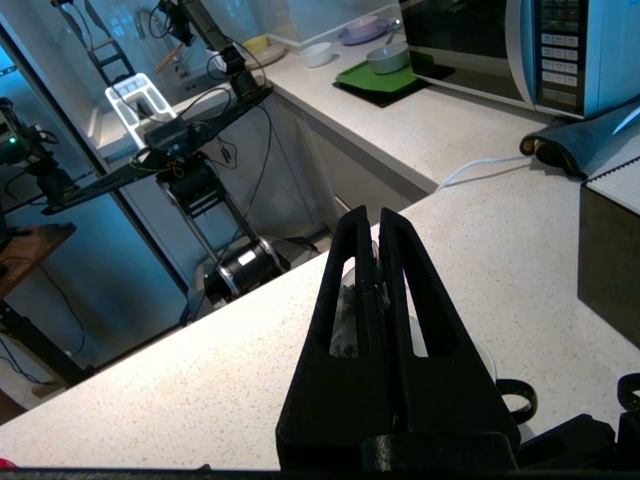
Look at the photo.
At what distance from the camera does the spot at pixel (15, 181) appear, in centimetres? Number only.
133.9
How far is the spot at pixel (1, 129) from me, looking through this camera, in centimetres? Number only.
106.0
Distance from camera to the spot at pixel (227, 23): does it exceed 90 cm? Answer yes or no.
yes
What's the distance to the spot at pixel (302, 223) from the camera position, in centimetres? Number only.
201.9
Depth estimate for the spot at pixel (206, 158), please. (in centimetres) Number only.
144.4
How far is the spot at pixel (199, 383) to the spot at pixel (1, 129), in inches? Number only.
35.5
